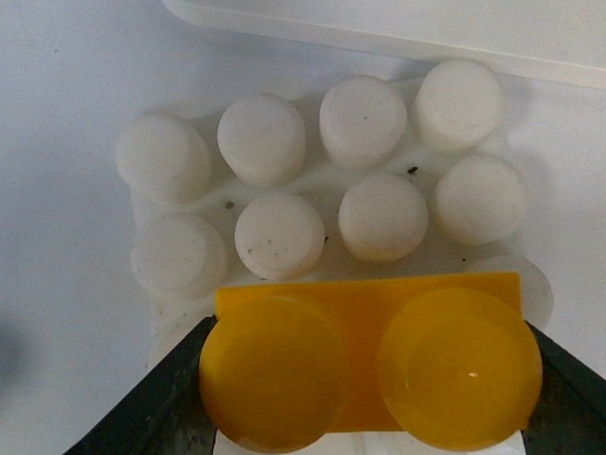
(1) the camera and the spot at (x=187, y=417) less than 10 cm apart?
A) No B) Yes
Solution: B
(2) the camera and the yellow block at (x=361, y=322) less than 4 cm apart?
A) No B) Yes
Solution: A
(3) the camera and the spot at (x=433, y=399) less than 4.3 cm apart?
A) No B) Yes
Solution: A
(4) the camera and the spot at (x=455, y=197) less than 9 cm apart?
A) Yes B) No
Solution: B
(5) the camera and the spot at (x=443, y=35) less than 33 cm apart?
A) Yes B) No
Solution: A
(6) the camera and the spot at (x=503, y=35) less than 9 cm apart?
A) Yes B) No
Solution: B
